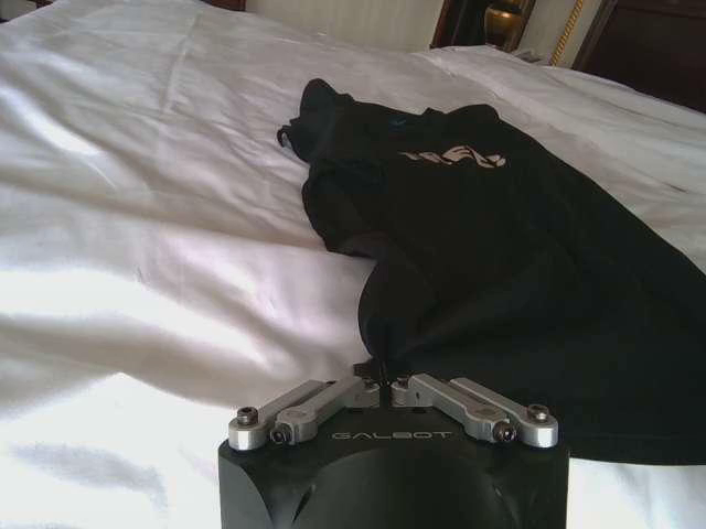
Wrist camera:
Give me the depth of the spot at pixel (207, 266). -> 0.270 m.
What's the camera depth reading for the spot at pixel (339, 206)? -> 0.409 m.
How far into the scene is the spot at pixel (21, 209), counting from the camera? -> 0.278 m.
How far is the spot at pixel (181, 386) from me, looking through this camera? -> 0.212 m.
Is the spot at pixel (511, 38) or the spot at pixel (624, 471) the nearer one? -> The spot at pixel (624, 471).
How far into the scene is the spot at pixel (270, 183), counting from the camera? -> 0.425 m.
